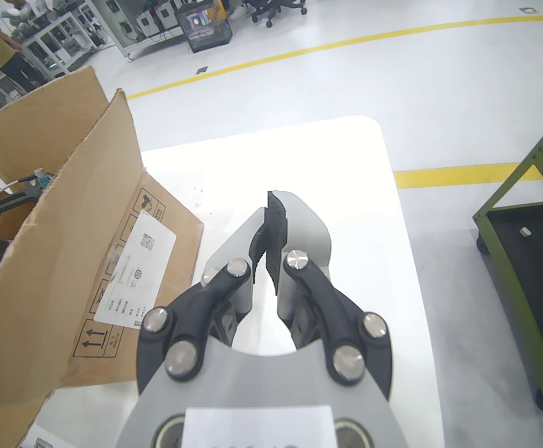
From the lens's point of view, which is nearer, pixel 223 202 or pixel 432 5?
pixel 223 202

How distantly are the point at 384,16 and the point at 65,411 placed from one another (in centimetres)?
289.8

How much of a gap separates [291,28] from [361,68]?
1.139 m

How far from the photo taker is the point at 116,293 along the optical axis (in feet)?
0.733

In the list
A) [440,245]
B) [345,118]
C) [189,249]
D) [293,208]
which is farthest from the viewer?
[440,245]

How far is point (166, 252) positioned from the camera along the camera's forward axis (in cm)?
30.2

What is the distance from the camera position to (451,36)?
141.0 cm

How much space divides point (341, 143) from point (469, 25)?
2.208 m

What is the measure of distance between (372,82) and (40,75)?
5.069 meters

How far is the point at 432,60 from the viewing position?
133.7cm

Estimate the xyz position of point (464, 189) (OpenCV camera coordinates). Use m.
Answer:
(0.833, -0.143, 0.908)

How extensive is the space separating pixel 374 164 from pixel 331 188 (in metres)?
0.088

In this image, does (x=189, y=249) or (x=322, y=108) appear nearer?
(x=189, y=249)

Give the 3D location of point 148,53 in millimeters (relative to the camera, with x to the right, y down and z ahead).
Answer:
(-1723, -2361, 2804)

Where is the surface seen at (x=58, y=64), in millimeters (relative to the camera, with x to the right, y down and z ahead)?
(-3560, -2630, 3181)

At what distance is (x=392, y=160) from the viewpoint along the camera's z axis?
3.499ft

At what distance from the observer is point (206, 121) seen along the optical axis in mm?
1652

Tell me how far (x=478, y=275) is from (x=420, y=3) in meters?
2.504

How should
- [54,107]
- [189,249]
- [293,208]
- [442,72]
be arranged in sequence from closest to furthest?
[293,208]
[54,107]
[189,249]
[442,72]

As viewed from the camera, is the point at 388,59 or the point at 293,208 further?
the point at 388,59

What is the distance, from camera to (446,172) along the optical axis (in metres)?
0.964

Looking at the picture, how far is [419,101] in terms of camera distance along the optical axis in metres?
1.199

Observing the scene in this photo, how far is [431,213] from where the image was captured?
904mm
